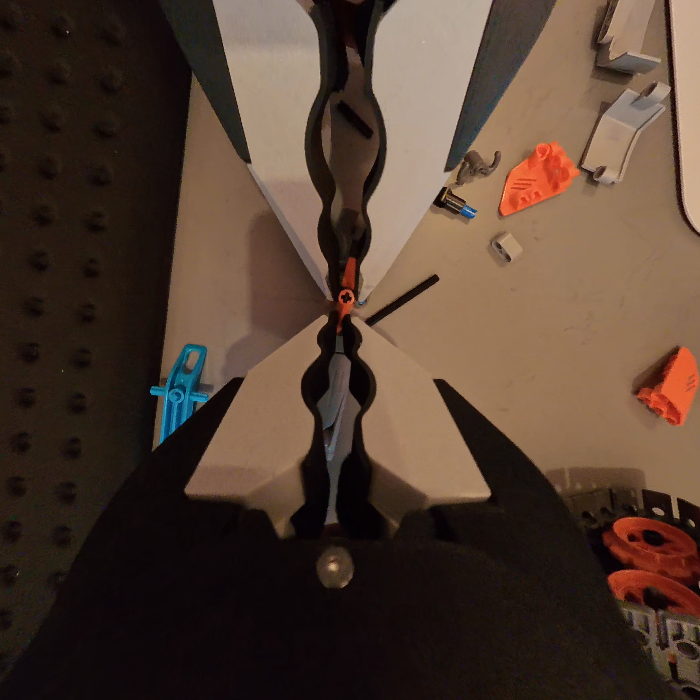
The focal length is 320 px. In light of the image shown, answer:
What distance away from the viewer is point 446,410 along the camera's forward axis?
0.277 ft

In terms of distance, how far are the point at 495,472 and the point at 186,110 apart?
0.214m

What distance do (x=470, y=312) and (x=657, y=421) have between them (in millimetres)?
129

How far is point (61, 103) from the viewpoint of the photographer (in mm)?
142

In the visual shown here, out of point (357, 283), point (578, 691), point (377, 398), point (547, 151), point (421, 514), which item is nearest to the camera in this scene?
point (578, 691)

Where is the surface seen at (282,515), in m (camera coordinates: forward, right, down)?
(0.071, -0.015, 0.037)

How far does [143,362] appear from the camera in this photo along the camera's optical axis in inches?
6.23

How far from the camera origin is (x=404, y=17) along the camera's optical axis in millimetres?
73

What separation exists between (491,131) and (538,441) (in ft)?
0.585

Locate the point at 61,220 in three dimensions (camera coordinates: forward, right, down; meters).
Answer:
(0.144, -0.135, -0.061)

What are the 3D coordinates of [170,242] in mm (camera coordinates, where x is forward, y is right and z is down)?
(165, -95, -57)

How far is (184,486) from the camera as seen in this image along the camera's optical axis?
0.064 m

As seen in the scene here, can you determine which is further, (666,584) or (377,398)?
(666,584)

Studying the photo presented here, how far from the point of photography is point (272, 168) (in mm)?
99

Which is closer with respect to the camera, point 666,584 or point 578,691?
point 578,691

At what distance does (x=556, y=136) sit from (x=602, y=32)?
56 mm

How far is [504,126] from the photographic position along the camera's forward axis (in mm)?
181

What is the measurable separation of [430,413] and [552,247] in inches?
6.22

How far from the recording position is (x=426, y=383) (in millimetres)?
94

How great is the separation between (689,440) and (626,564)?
87mm

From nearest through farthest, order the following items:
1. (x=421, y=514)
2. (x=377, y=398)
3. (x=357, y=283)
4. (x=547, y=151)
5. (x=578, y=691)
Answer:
(x=578, y=691), (x=421, y=514), (x=377, y=398), (x=357, y=283), (x=547, y=151)

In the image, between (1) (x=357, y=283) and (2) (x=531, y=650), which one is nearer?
(2) (x=531, y=650)

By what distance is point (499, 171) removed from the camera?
18.2 cm
